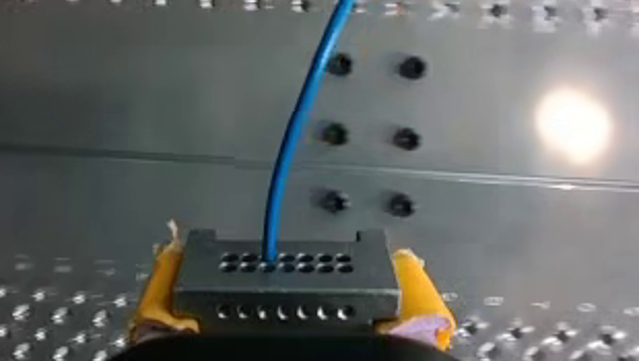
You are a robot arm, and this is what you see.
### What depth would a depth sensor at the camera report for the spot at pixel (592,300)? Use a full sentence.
From the viewpoint of this photo, the spot at pixel (592,300) is 0.283 meters away.

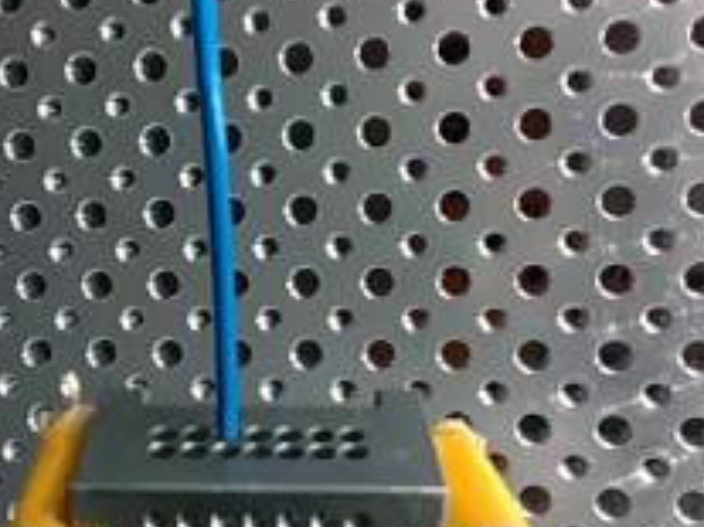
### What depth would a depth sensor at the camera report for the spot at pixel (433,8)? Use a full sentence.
From the viewpoint of this photo, the spot at pixel (433,8) is 0.267 meters away.

